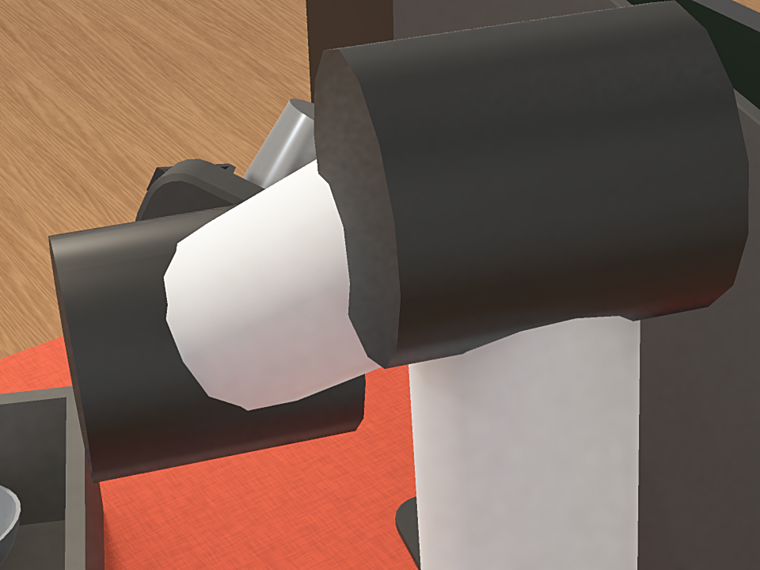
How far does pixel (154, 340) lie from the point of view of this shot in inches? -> 24.1 inches
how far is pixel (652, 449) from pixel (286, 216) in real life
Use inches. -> 17.7 inches
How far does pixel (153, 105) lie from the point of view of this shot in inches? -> 150.6 inches
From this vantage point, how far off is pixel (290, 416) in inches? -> 25.1 inches
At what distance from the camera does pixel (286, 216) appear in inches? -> 21.8 inches
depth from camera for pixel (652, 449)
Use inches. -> 37.2 inches
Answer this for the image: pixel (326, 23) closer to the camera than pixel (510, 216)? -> no
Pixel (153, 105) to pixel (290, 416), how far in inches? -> 128.3 inches
